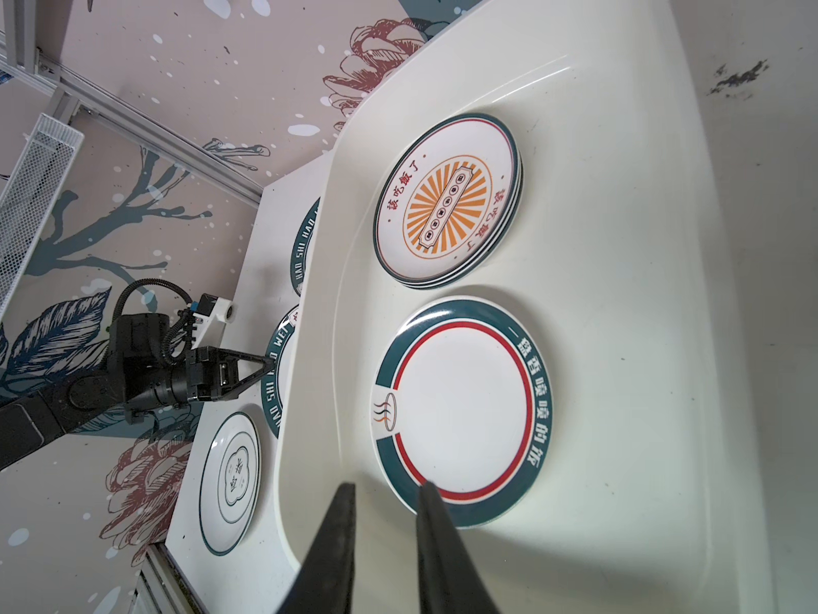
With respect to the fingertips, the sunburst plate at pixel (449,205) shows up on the right side of the frame.
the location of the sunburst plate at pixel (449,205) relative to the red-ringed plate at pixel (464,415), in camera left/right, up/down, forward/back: 0.1 centimetres to the left, 18.8 centimetres up and 6.8 centimetres forward
